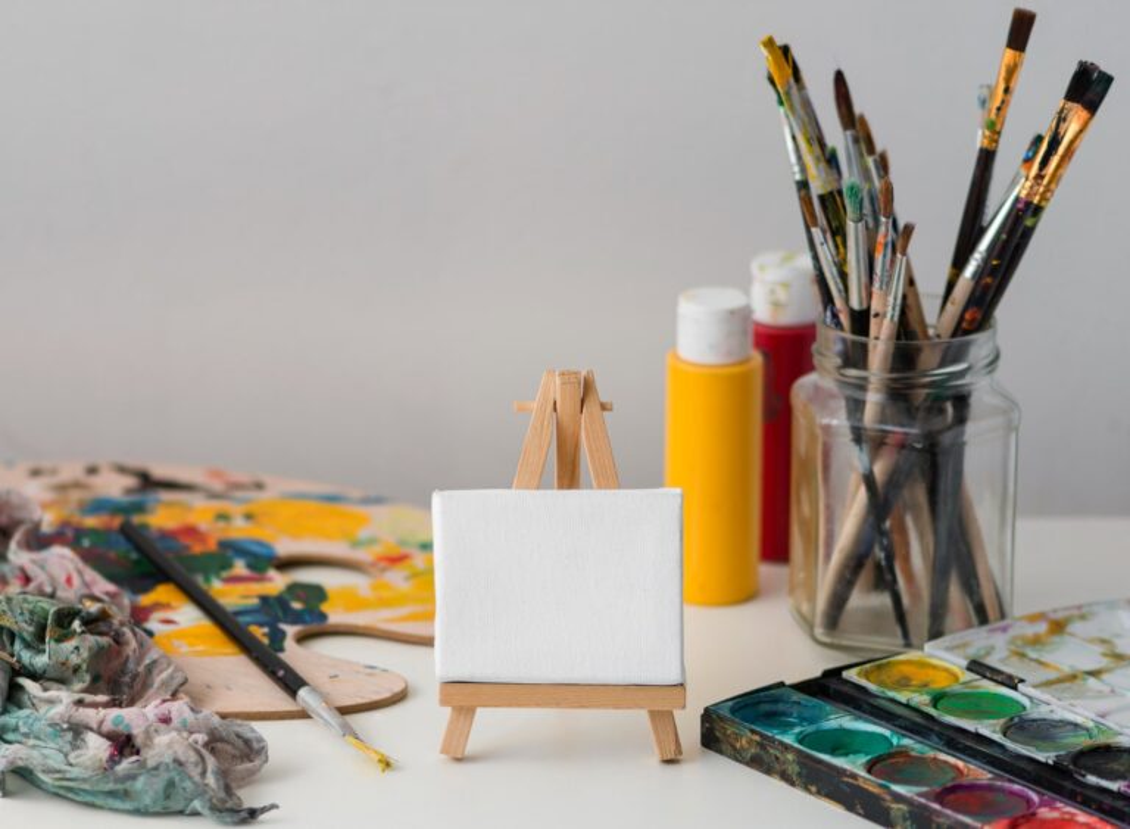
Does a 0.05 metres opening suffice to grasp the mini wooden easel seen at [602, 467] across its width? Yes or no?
no
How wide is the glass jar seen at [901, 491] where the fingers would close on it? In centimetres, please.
About 9 centimetres across.
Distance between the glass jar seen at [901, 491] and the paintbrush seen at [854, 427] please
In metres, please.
Straight line: 0.03 metres.
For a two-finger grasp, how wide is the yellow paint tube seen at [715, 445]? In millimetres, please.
roughly 38 millimetres
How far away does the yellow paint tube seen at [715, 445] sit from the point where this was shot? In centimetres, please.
Around 107 centimetres.
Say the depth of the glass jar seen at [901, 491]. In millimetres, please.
Looks like 1004 millimetres.
